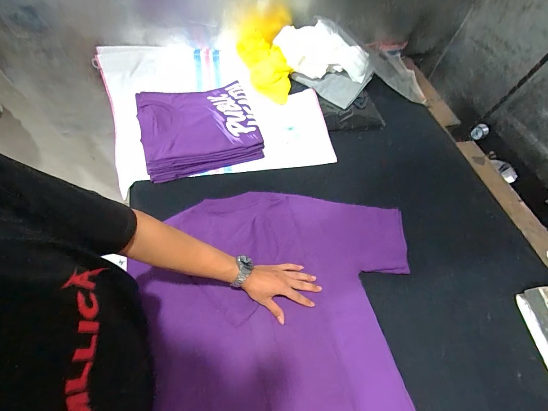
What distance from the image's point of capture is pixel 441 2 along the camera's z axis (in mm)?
1038

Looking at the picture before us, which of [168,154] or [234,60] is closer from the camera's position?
[168,154]

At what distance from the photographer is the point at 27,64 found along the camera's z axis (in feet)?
2.693

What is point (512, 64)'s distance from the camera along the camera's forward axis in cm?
93.7

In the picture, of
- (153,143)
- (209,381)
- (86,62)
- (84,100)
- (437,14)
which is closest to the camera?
(209,381)

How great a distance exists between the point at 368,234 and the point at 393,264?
94 millimetres

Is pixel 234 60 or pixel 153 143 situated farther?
pixel 234 60

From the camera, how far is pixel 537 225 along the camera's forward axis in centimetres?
78.1

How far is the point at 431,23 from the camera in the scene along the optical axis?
109.8cm

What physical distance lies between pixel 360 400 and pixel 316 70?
0.901m

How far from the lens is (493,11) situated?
1.003 metres

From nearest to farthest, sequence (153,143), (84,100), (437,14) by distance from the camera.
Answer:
(153,143)
(84,100)
(437,14)

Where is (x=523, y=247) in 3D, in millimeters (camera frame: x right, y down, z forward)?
(645, 110, 678)

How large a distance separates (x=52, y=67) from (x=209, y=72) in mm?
490

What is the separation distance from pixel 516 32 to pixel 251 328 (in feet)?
4.319

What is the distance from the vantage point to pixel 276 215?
69.6cm

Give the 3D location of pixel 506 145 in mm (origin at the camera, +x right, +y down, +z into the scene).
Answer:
(907, -236, 1025)

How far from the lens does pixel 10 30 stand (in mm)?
741

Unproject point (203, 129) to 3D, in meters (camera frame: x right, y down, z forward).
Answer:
(-0.194, -0.209, 0.724)

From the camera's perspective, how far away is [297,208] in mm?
703

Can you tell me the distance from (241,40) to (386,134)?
1.942ft

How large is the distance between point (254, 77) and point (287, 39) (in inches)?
6.42
